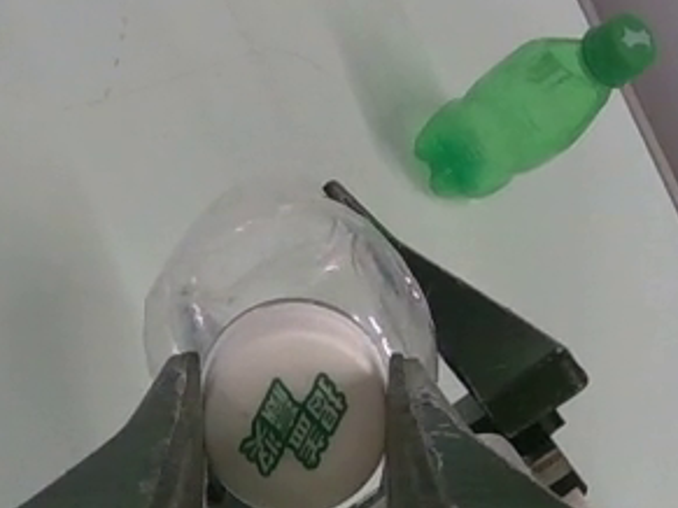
### Measure the width of the green bottle from the image. I need it in millimetres. It may not be in the frame, in which case answer "none".
approximately 60 mm

